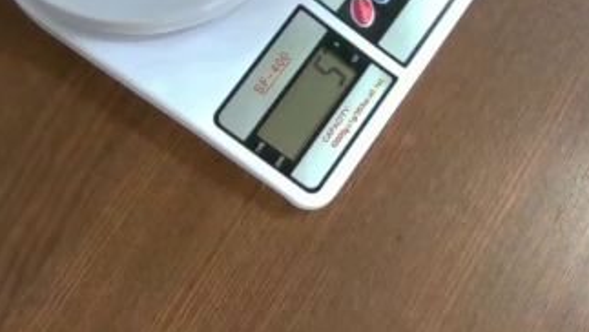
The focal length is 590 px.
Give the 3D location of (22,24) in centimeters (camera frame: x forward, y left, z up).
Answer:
(29.5, 13.0, 6.7)

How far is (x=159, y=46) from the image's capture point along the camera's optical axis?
0.267 metres

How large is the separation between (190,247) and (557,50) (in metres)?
0.205

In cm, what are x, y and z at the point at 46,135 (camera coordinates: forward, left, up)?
(28.0, 11.4, 1.3)

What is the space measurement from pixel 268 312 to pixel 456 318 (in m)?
0.086

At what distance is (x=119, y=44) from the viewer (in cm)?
26.7

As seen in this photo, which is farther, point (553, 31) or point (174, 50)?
point (553, 31)

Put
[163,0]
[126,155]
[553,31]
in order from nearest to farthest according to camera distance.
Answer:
[163,0], [126,155], [553,31]

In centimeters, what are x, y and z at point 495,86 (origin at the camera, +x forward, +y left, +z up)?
(29.3, -9.9, 3.8)

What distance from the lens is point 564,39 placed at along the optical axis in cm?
30.1

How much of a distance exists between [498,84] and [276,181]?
12.3 centimetres

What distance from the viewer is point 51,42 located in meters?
0.293

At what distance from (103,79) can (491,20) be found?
19.2 cm

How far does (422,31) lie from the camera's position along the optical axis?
11.08 inches

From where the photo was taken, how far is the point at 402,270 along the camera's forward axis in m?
0.268

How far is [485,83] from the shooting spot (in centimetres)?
29.3

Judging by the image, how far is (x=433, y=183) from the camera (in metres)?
0.279

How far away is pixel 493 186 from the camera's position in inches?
11.01

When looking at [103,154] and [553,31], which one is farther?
[553,31]

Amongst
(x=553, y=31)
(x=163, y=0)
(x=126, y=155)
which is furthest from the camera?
(x=553, y=31)

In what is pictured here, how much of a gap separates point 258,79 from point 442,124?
0.091 metres

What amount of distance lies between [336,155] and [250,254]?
0.059 metres

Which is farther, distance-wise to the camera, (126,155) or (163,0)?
(126,155)
